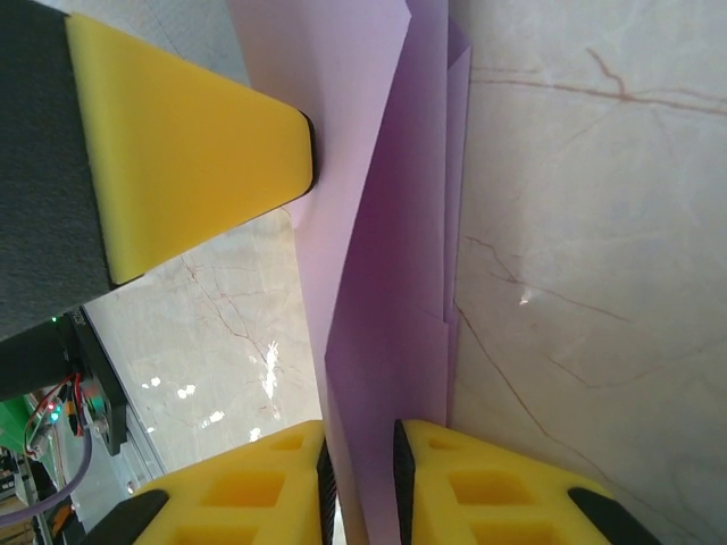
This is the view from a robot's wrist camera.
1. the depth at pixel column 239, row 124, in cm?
Roughly 7.1 centimetres.
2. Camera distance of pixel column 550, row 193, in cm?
6.4 centimetres or so.
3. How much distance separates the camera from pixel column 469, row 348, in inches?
Somewhere near 3.1 inches.
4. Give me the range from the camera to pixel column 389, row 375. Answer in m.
Maybe 0.087 metres.
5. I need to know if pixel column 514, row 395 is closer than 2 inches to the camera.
No.
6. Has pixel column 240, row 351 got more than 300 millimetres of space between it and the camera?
No.
